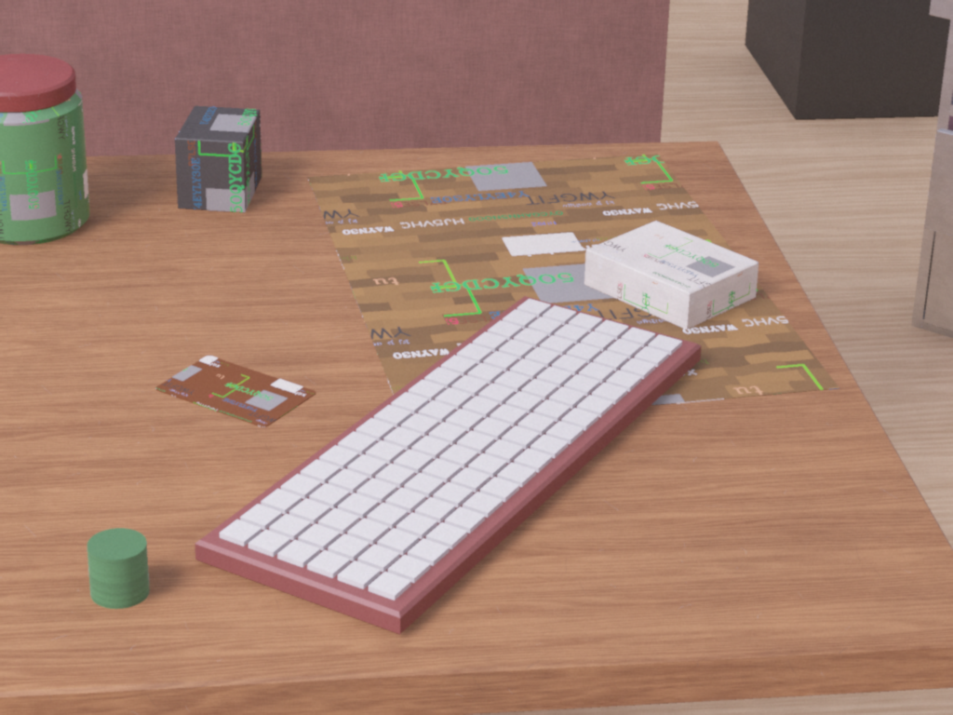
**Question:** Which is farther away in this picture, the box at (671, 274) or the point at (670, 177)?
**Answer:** point at (670, 177)

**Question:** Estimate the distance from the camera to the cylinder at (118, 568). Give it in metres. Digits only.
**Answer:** 1.1

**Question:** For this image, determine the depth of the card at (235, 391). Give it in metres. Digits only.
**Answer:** 1.3

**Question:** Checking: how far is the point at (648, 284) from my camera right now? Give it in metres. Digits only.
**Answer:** 1.4

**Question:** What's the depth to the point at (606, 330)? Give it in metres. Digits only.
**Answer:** 1.4

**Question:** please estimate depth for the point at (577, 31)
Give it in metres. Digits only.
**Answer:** 1.9

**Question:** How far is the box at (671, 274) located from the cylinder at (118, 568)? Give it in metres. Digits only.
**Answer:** 0.5

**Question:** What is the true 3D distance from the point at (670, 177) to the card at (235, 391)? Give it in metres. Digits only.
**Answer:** 0.5

